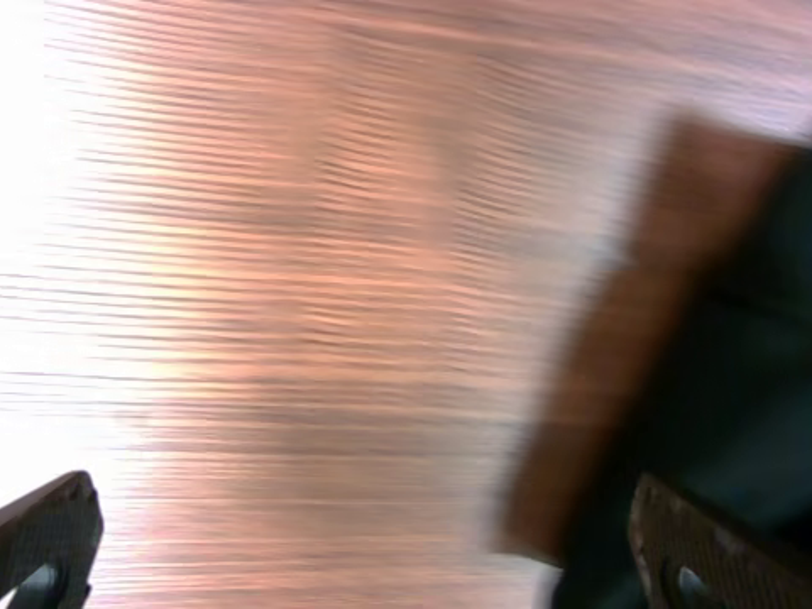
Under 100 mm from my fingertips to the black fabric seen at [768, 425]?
no

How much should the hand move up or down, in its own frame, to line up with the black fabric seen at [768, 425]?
down 34 mm

